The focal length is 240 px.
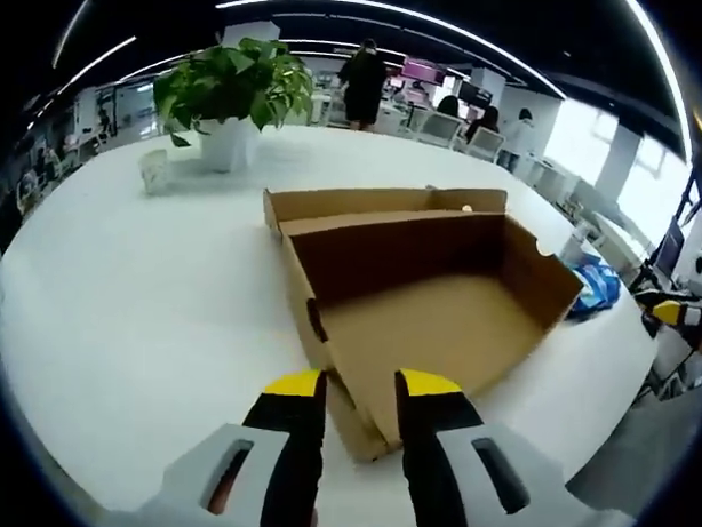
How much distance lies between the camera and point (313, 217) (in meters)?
0.337

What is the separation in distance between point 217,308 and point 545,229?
77.2 centimetres

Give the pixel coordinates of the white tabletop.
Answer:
[137, 302]

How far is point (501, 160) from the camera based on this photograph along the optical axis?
298.7cm

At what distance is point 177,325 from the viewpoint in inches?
7.53

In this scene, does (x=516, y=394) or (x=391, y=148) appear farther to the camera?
(x=391, y=148)

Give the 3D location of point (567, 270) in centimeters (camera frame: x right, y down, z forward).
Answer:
(25.8, 0.8, 20.2)

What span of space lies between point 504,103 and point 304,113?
278.93 inches

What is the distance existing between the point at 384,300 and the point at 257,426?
19.5 centimetres

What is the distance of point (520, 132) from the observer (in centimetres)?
261.1

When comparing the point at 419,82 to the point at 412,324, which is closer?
the point at 412,324

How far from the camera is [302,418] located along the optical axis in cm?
7.1

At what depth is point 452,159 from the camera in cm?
84.6

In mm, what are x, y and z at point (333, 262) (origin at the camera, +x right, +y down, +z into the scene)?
(-16, -1, 216)

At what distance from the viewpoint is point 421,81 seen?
2.631m

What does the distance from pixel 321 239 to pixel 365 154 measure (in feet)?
1.830

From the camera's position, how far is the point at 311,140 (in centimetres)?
72.8

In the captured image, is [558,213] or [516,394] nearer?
[516,394]
